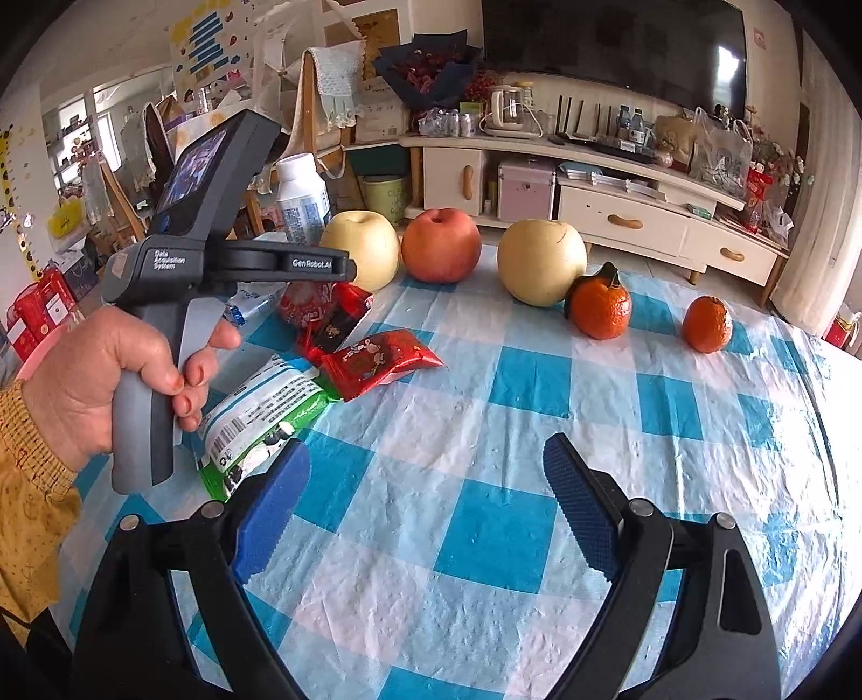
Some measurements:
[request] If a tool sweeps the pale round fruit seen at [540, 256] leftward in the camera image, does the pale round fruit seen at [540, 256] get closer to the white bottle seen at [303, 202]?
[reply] yes
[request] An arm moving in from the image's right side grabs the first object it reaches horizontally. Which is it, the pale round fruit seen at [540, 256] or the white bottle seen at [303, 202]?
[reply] the pale round fruit
